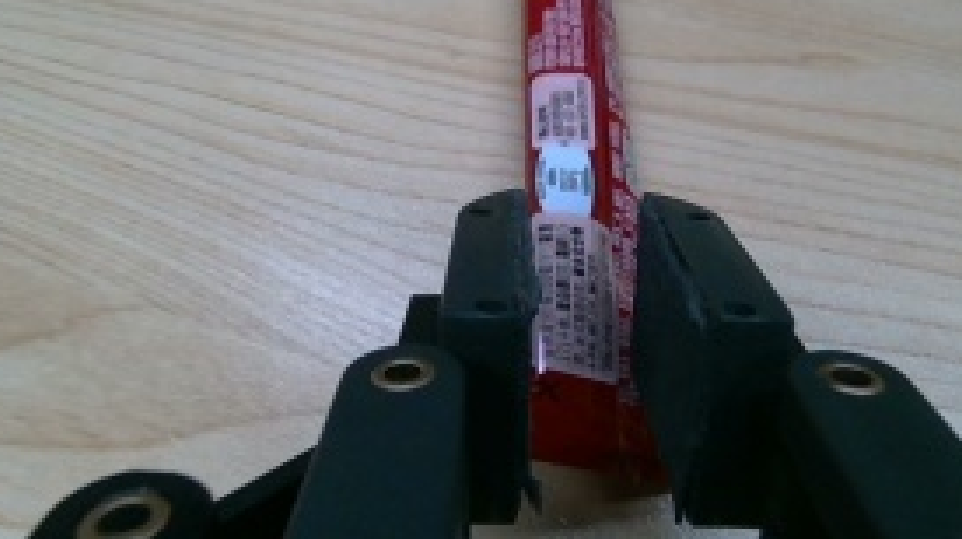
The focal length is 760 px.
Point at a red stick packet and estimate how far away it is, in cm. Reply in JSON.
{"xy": [589, 435], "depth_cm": 9.2}
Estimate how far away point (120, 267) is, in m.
0.13
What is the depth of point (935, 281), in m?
0.13
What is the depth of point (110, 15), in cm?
16.5
